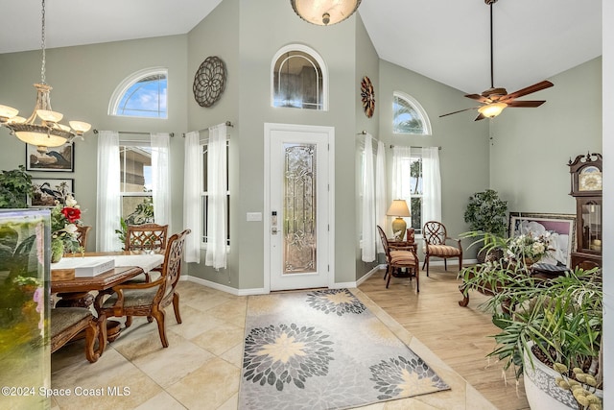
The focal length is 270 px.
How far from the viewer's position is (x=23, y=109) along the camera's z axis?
4.12 metres

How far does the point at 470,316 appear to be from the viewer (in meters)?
3.15

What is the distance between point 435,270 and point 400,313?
241cm

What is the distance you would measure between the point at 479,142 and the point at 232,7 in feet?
17.5

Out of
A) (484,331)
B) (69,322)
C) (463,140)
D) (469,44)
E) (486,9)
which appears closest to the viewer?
(69,322)

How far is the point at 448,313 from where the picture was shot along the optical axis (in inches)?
127

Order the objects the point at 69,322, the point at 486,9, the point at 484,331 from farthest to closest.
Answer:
the point at 486,9 > the point at 484,331 > the point at 69,322

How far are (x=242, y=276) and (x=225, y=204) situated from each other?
1.07 metres

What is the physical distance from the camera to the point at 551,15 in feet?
11.5

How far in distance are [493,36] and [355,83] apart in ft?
7.23

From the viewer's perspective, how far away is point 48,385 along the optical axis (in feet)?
3.20

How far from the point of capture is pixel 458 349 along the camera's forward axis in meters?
2.45

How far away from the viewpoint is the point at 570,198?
4.30 m

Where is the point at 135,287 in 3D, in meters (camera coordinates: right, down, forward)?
(-1.47, 0.71, 2.28)

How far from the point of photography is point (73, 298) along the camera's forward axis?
2568mm

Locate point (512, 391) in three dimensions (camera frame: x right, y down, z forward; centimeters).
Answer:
(148, 134, 192)

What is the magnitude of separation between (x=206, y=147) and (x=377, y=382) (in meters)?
3.86

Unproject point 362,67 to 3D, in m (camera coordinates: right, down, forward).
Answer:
(0.90, -2.24, 4.35)

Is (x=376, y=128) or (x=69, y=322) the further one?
(x=376, y=128)

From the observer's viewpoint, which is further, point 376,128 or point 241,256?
point 376,128

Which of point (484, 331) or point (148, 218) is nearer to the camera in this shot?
point (484, 331)

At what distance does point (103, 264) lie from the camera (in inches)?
86.1

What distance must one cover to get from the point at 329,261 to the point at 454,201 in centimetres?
332
